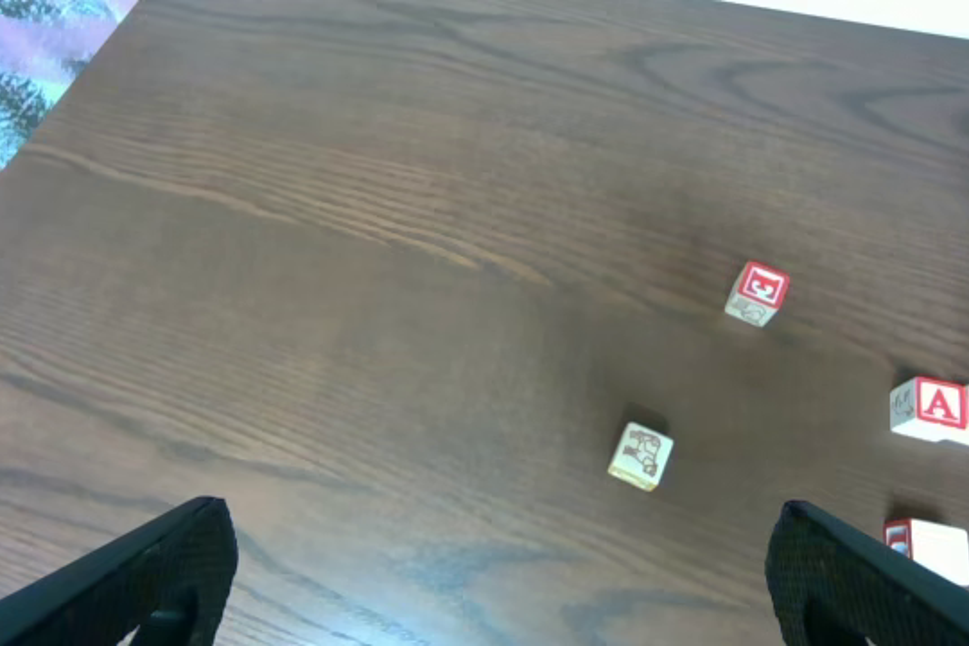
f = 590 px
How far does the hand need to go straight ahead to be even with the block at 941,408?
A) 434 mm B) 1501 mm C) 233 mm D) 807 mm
C
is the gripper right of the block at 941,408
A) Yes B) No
B
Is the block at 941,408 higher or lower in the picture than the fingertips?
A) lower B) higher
B
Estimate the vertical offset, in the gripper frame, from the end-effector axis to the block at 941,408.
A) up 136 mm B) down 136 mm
B
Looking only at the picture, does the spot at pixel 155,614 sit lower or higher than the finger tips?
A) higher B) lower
B
